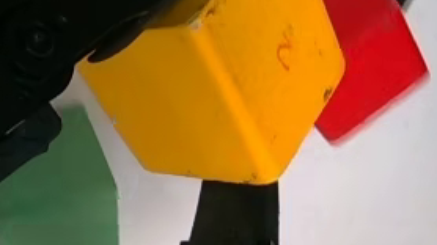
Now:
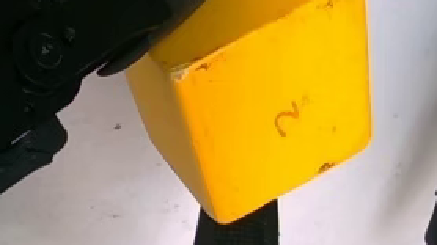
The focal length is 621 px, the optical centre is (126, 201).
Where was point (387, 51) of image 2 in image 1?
out of view
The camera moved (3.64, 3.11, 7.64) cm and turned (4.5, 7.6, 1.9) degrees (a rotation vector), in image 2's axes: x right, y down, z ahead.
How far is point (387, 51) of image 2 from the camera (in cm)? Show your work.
In image 1: out of view, so can't triangulate
Depth ≈ 30.6 cm
